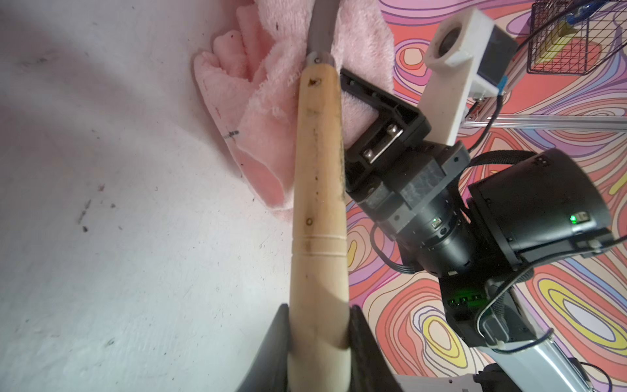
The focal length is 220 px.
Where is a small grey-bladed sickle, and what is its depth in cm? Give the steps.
Location: (325, 21)
Opposite edges: (310, 24), (334, 29)
Size in the image = sqrt((334 - 310)^2 + (29 - 24)^2) = 25 px
Physical size ≈ 1.3 cm
Distance from the camera = focal length * physical size / size in the image = 220 * 1.3 / 25 = 11.4 cm
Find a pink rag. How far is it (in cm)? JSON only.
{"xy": [247, 76], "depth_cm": 14.7}
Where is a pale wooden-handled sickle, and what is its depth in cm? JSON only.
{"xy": [318, 357], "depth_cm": 6.5}
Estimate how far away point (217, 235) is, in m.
0.175
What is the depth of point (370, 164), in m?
0.139
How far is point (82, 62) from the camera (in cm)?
8.8
